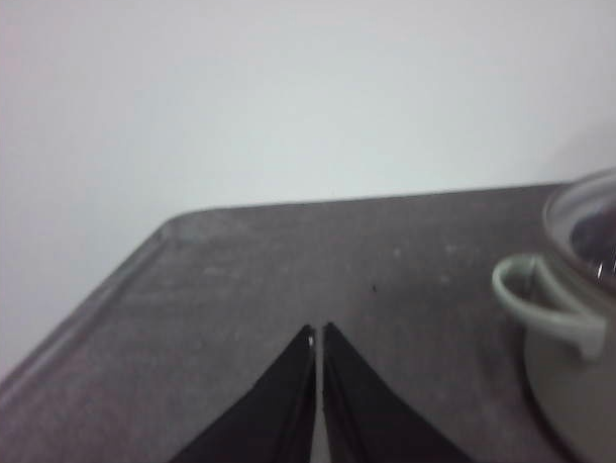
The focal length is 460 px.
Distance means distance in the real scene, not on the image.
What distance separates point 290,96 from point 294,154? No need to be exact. The distance is about 9 cm.
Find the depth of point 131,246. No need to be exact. Around 85 cm.
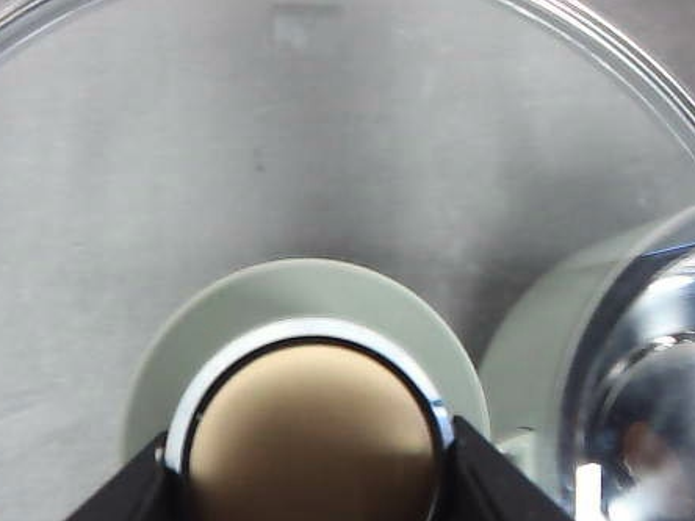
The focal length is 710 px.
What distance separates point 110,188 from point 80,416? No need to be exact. The distance is about 14 cm.
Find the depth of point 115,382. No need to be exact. Around 41 cm.
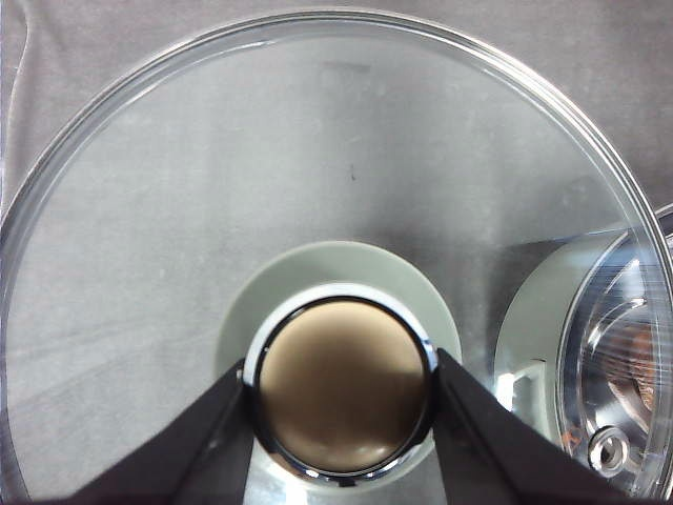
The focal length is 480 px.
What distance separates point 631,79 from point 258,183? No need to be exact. The distance is about 36 cm.
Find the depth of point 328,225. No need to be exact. Around 43 cm.
